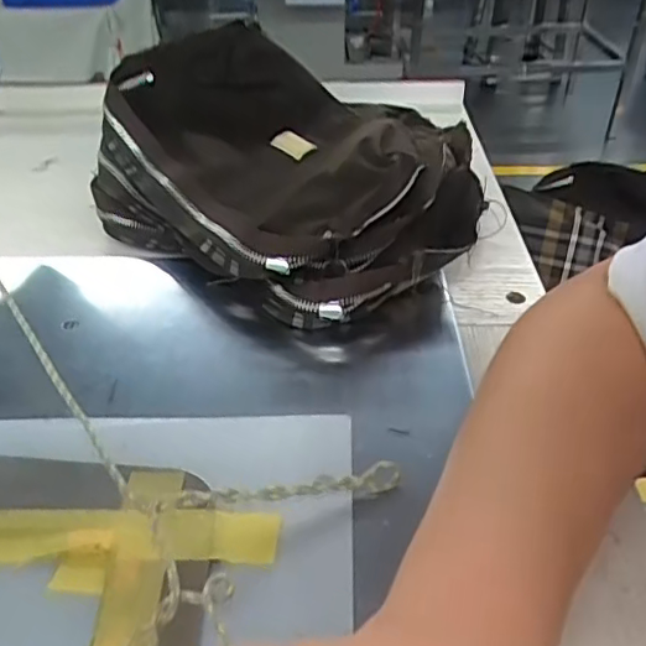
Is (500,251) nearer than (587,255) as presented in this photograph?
Yes

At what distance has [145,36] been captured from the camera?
7.889 ft

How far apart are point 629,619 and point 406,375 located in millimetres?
153

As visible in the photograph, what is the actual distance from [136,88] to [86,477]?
33.3 centimetres

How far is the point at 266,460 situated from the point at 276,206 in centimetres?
18.4

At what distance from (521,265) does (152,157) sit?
0.884 ft

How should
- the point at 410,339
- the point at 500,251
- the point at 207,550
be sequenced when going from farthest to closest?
the point at 500,251, the point at 410,339, the point at 207,550

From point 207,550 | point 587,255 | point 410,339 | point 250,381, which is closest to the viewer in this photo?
point 207,550

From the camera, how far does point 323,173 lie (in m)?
0.429

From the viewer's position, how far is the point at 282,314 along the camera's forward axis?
409 millimetres

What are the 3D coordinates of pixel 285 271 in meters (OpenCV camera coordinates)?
(-0.021, -0.029, 0.395)

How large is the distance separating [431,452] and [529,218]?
0.454m

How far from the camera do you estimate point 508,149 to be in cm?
260.5

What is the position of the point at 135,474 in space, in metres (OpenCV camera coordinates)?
(-0.085, 0.069, 0.317)

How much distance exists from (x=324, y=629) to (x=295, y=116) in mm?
369

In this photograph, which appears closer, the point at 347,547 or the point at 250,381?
the point at 347,547

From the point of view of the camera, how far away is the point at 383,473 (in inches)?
12.28

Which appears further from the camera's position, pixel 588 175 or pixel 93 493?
pixel 588 175

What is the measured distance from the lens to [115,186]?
19.32 inches

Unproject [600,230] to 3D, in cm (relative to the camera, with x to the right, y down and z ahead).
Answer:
(28.1, -9.3, 70.2)

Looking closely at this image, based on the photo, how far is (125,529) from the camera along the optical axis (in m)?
0.293

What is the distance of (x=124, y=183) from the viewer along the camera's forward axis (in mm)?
491

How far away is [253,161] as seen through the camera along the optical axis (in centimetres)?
48.6
